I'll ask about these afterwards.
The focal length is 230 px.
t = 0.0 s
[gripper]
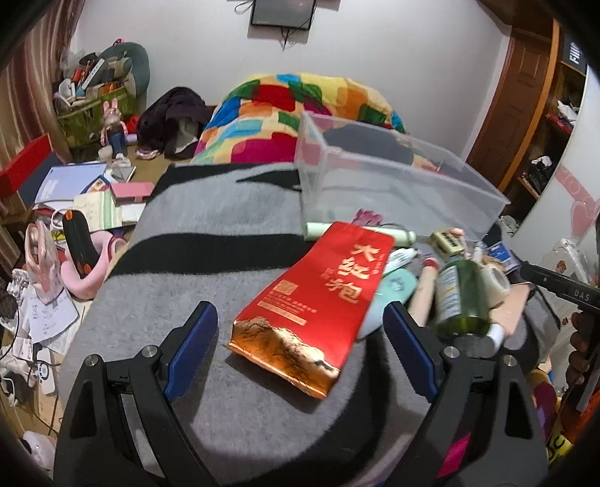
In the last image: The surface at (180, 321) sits 11.6 cm from the camera.
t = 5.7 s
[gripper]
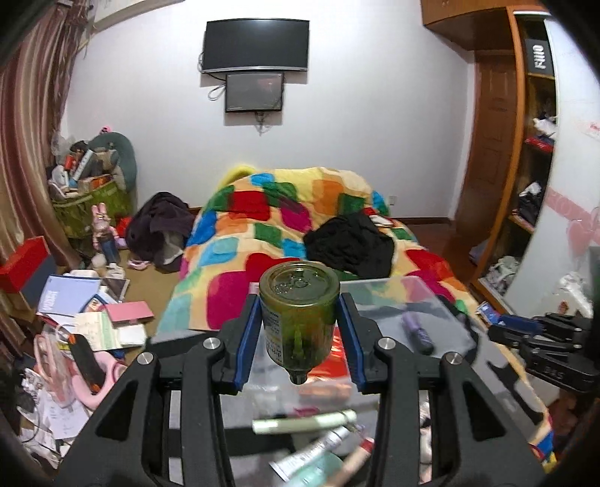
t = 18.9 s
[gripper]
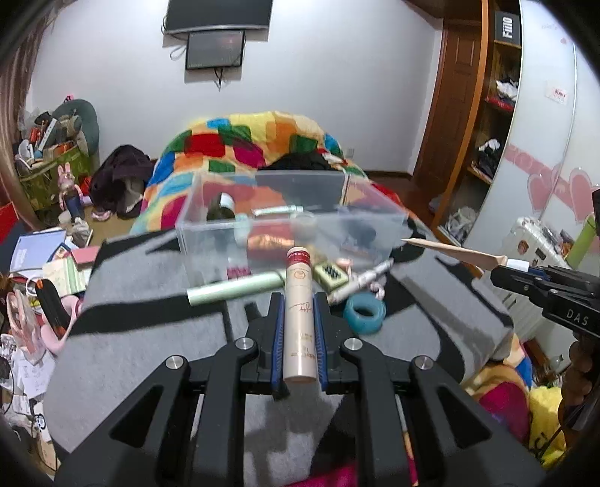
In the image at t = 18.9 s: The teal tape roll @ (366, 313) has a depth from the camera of 20.9 cm.
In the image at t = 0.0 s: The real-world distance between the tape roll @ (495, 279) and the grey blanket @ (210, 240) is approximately 24.4 cm.
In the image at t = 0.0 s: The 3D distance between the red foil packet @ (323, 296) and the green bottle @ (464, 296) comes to 9.3 cm.
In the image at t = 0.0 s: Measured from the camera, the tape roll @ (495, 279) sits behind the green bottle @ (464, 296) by 3.0 cm.
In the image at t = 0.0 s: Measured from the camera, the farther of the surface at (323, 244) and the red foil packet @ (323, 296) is the surface at (323, 244).
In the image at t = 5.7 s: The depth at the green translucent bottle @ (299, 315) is 9.6 cm.
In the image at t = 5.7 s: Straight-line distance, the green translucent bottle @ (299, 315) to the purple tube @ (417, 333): 26.9 cm.
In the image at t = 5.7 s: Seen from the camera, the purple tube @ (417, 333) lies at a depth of 28.1 cm.
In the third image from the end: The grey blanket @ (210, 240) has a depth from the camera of 16.7 cm.
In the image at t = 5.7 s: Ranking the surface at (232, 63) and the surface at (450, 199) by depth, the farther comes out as the surface at (450, 199).
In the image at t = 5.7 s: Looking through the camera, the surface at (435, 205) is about 215.8 cm away.
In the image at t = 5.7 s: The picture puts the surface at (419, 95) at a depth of 151.6 cm.
